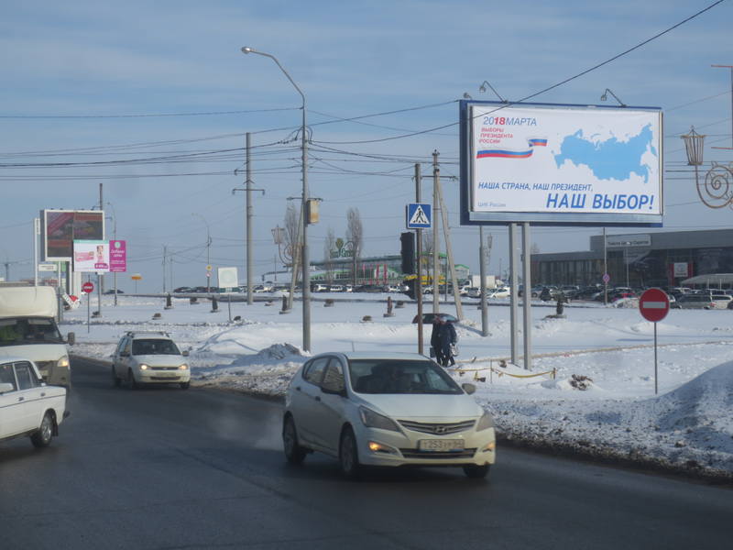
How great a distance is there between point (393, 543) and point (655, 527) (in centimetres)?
248

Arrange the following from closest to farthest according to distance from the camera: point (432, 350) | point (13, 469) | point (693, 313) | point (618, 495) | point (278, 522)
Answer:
1. point (278, 522)
2. point (618, 495)
3. point (13, 469)
4. point (432, 350)
5. point (693, 313)

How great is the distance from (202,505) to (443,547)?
2.92 metres

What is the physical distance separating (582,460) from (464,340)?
3196cm

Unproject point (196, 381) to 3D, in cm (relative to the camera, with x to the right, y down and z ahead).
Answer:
(-550, 345, 2969)

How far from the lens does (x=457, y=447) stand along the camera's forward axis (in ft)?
33.8

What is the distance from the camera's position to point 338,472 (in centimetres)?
1147

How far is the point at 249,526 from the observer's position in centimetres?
819

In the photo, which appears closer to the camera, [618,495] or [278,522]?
[278,522]

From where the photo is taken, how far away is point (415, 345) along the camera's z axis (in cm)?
4147

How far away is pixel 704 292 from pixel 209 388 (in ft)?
178

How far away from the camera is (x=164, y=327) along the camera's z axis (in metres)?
57.8

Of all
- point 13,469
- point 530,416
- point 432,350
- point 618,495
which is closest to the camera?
point 618,495

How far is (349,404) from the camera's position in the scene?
10.7m

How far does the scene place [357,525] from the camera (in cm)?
820

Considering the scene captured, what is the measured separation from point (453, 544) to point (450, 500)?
6.86ft

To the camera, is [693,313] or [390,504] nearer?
[390,504]

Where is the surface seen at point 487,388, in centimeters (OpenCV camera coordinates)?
(304, 284, 2302)

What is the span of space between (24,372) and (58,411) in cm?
92

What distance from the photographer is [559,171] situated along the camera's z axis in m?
28.4

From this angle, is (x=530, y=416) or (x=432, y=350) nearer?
(x=530, y=416)

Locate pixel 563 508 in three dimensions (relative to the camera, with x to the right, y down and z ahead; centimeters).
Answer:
(196, 233, 916)

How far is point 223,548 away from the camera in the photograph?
7.34 metres
